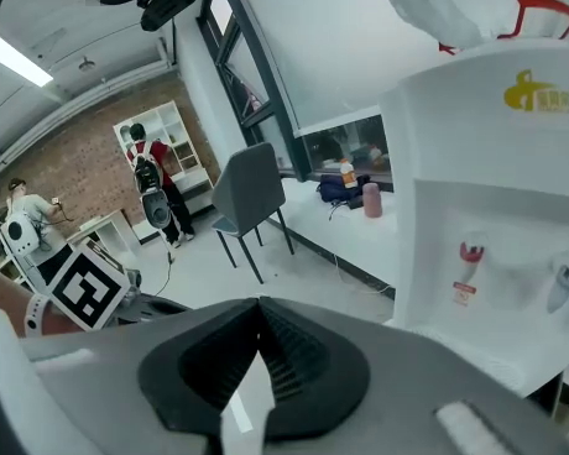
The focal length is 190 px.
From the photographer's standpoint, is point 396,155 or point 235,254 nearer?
point 396,155

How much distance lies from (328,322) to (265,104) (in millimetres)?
1708

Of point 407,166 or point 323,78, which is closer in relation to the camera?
point 407,166

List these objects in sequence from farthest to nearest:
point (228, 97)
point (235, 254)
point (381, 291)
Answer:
point (228, 97) → point (235, 254) → point (381, 291)

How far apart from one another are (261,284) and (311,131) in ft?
3.670

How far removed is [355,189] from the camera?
975 mm

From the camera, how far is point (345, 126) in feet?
3.355

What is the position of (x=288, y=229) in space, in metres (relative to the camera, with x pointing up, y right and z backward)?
(-0.016, 0.036, -1.545)

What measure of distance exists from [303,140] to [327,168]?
0.301 meters

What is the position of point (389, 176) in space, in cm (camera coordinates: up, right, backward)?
(26.6, 57.4, -94.5)

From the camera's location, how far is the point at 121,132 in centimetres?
201.3

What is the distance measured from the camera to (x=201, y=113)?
2.262 meters

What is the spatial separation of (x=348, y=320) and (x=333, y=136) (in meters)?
1.279

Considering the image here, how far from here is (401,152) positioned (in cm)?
17.5

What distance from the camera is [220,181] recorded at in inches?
30.74

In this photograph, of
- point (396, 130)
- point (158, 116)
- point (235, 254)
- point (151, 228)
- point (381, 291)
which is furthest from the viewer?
point (151, 228)

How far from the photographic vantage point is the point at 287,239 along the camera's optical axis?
1337 mm

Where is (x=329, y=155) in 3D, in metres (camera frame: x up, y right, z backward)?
(0.511, 0.333, -1.275)

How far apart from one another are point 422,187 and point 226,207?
80.2 cm

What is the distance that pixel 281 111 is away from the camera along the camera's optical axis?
1.275 meters

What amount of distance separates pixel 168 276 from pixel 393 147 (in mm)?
2000

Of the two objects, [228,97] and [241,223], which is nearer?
[241,223]

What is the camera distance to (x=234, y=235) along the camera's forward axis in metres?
1.000
